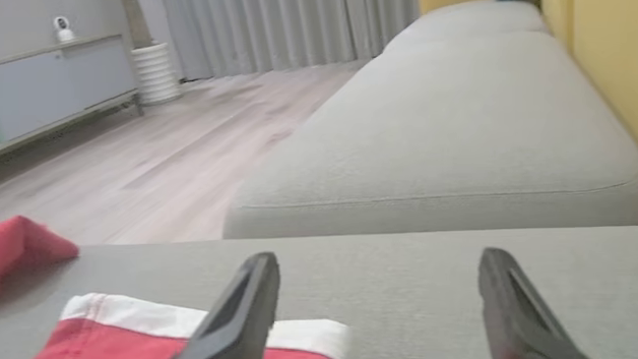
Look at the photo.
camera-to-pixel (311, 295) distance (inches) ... 13.8
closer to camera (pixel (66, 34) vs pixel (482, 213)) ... pixel (482, 213)
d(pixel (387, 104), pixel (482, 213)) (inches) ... 14.4
